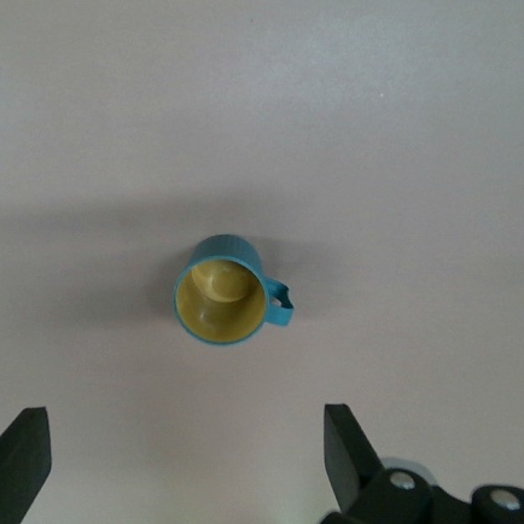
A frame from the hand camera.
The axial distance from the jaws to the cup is 13.0 in.
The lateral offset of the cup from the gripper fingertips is 0.8 in to the right.
